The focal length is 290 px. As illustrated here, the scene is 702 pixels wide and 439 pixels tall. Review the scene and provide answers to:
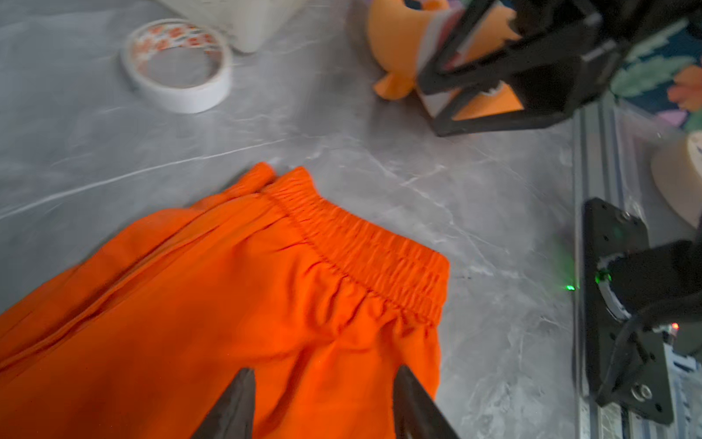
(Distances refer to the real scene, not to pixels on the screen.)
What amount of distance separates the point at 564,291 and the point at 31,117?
0.500 metres

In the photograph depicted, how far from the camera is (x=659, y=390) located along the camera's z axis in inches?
10.86

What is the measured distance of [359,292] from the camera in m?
0.218

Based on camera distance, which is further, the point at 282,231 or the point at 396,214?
the point at 396,214

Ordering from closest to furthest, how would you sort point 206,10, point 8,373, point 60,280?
point 8,373, point 60,280, point 206,10

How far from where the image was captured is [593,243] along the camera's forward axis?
329 millimetres

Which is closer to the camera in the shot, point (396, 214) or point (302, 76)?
point (396, 214)

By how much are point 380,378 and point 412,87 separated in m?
0.273

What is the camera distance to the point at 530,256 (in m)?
0.312

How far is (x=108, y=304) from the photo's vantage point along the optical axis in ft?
0.581

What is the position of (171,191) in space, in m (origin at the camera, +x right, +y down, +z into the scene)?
(-0.149, -0.021, 0.229)

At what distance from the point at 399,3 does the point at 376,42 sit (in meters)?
0.043

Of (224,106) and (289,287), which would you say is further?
(224,106)

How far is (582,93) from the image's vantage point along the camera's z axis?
182mm

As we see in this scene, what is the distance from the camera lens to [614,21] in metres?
0.153

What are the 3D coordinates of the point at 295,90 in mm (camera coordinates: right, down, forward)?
(-61, -130, 308)

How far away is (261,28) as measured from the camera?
28.3 cm

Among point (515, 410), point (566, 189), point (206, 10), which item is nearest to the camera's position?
point (515, 410)

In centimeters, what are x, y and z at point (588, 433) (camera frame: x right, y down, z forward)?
(19.1, 16.2, 25.6)

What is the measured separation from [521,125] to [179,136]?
0.272m

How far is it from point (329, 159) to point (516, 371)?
0.237 metres

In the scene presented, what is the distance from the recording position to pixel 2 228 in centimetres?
18.3

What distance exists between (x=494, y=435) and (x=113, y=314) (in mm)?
283
